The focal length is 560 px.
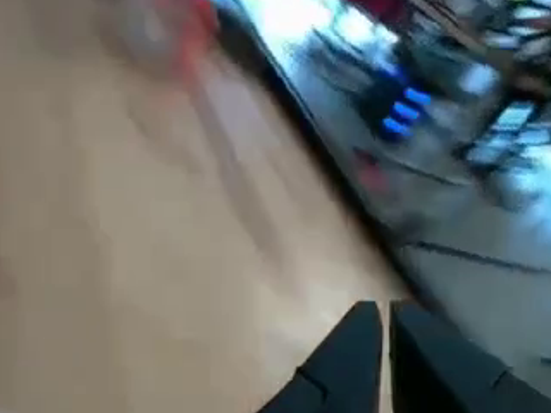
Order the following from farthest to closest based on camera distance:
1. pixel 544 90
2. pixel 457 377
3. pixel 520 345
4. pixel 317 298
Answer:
pixel 544 90 → pixel 520 345 → pixel 317 298 → pixel 457 377

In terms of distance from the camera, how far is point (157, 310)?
311 millimetres

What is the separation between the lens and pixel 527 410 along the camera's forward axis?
2.35 inches

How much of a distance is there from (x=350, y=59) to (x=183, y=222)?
3.396 m

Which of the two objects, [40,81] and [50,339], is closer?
[50,339]

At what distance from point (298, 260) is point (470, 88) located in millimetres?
3179

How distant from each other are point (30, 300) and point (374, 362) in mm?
241

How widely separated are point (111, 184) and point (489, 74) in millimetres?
3272

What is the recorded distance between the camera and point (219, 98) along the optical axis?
585mm

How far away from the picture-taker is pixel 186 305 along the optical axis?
325 mm

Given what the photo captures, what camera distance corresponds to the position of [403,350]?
85 millimetres

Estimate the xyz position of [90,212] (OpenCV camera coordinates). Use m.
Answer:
(-0.108, 0.004, 0.348)

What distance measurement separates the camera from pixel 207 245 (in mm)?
379

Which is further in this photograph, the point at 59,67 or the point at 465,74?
the point at 465,74

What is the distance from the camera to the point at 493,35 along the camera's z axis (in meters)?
3.236

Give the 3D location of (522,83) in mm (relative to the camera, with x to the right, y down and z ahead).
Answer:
(1460, -731, 3171)

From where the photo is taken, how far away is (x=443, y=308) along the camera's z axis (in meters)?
0.437

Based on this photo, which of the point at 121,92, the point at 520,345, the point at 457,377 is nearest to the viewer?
the point at 457,377

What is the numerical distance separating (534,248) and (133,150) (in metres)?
2.792

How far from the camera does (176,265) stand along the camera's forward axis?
34.8 cm

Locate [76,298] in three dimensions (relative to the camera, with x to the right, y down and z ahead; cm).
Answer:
(-9.8, 4.6, 29.1)

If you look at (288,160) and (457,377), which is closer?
(457,377)

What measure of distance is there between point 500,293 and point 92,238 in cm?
245.8
